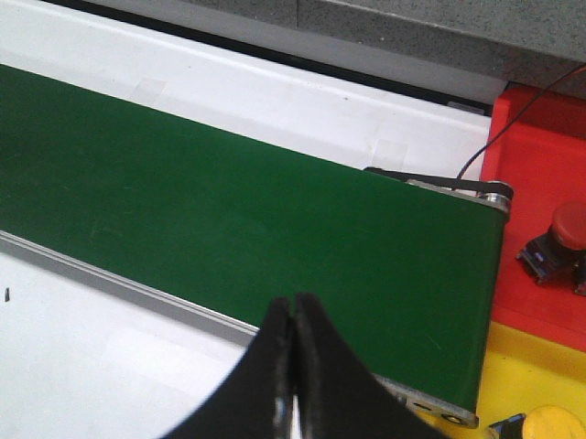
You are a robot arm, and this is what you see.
> With scissors working up from the picture's bottom, which of the red button at pixel 569,224 or the yellow button at pixel 550,421 do they reach first?
the yellow button
> If this photo were rotated 90 degrees clockwise, would the yellow tray at pixel 529,372 end up nearer the top or bottom?
bottom
> Would you disagree or agree that, from the camera's view, the red button at pixel 569,224 is not on the gripper's right?
disagree
> If the yellow tray at pixel 529,372 were dragged vertically to the bottom of the photo, would the bottom-right quarter contain it?
yes
> If this photo were printed as a transparency, would the yellow button at pixel 550,421 appear on the left or right when viewed face-down?
left
> Does the part of the red tray at pixel 540,157 lie within pixel columns width / 2 to width?
yes
